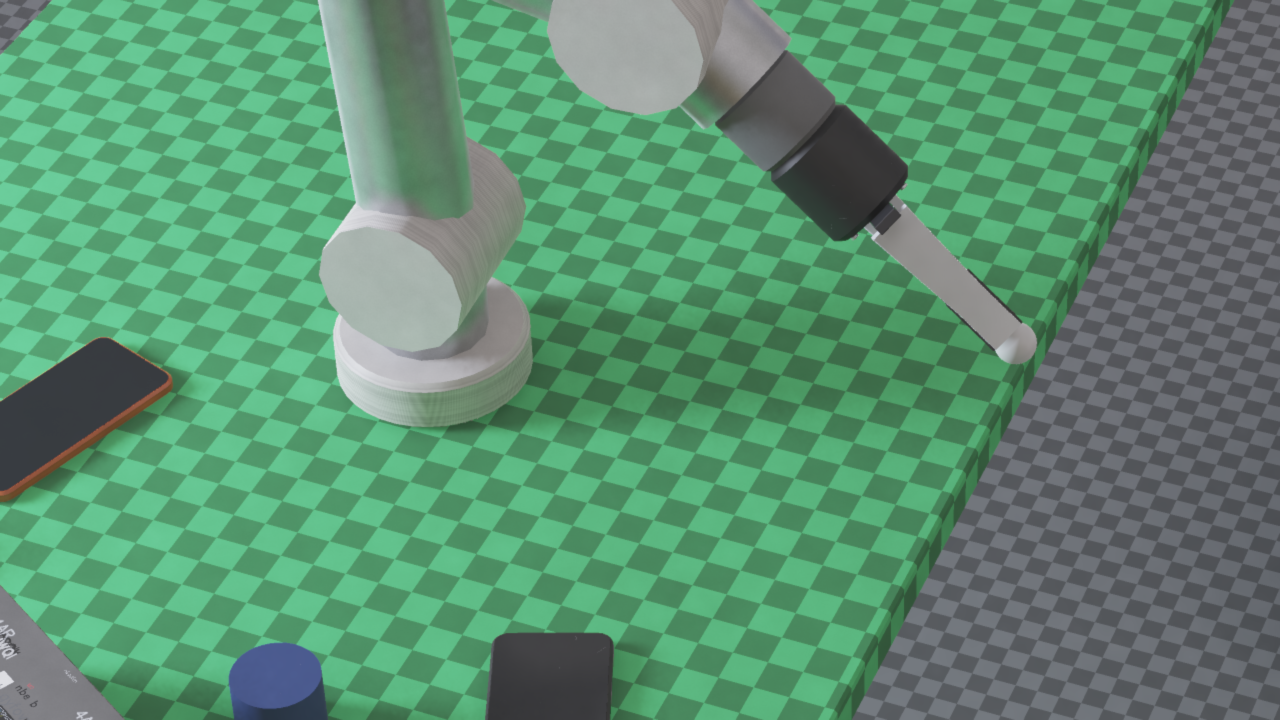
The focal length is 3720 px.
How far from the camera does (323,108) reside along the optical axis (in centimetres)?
248.5

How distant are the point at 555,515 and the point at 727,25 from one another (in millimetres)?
321

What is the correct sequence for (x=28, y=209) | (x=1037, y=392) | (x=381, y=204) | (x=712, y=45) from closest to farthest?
(x=712, y=45)
(x=381, y=204)
(x=28, y=209)
(x=1037, y=392)

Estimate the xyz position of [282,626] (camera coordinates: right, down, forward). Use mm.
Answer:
(-203, 151, 2106)

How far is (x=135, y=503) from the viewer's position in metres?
2.190

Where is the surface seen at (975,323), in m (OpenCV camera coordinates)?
(0.187, -0.020, 2.067)

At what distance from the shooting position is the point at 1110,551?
338.5cm

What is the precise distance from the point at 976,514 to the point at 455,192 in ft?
4.448

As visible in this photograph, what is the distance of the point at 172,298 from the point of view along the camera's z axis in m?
2.336

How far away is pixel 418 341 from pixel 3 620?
0.320m

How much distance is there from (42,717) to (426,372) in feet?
1.214

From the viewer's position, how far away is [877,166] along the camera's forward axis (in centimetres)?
205.1

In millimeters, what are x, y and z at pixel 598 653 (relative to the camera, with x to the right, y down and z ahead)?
(-23, 163, 2069)

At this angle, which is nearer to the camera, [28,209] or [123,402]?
[123,402]

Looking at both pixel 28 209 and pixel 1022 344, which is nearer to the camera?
pixel 1022 344

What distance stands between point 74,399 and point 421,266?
0.817 feet

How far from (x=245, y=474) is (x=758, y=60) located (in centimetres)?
41.6

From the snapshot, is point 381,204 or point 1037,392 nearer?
point 381,204

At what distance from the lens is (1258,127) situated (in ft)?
12.685

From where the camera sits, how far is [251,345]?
2.298 metres

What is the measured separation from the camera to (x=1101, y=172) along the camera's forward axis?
7.877 ft

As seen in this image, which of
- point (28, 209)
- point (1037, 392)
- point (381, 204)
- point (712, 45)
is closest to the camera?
point (712, 45)

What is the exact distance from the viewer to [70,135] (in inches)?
97.33
